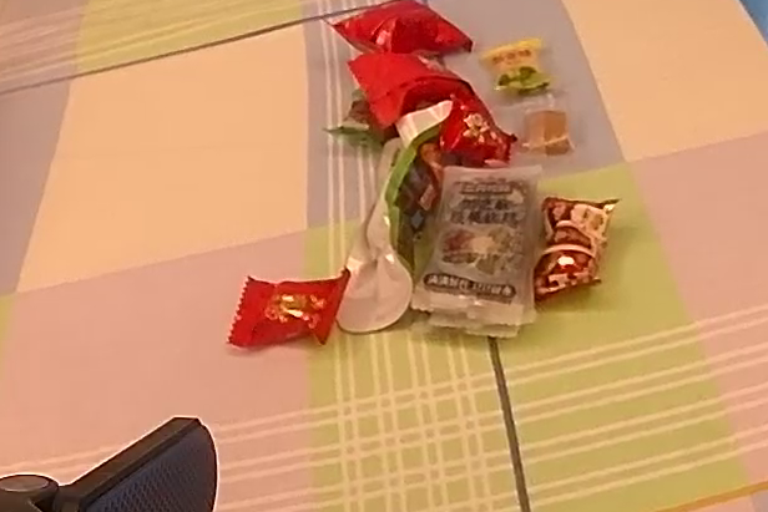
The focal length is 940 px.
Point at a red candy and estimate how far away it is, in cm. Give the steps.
Location: (397, 26)
Edge pixels: (333, 26), (456, 26)
Apparent size = 456 − 333 = 123 px
Actual size ≈ 6.6 cm
Distance from the camera = focal length × actual size / apparent size = 940 × 6.6 / 123 = 50.4 cm
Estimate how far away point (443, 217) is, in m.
0.385
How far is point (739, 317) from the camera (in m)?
0.361
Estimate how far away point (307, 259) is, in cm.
40.2
